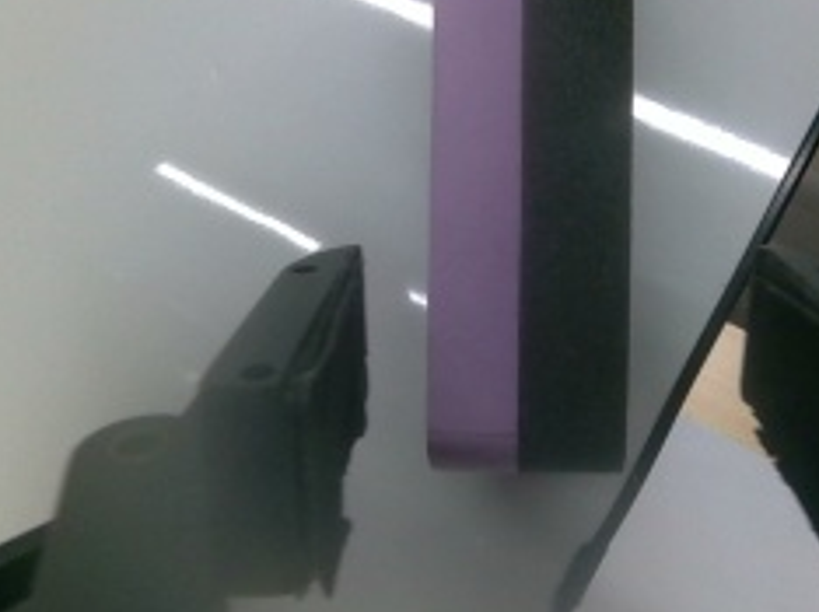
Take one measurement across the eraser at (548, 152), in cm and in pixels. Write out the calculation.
True size: about 2.7 cm
Edges: (430, 151), (626, 154)
Size in pixels = sqrt((626 - 430)^2 + (154 - 151)^2) = 196 px
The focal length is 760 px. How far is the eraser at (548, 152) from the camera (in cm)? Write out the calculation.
Distance = focal length * true size / size in pixels = 760 * 2.7 / 196 = 10.5 cm
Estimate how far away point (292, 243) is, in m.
0.158
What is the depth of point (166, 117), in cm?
16.2
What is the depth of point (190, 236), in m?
0.160
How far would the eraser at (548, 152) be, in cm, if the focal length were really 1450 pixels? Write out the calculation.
Distance = focal length * true size / size in pixels = 1450 * 2.7 / 196 = 20.0 cm
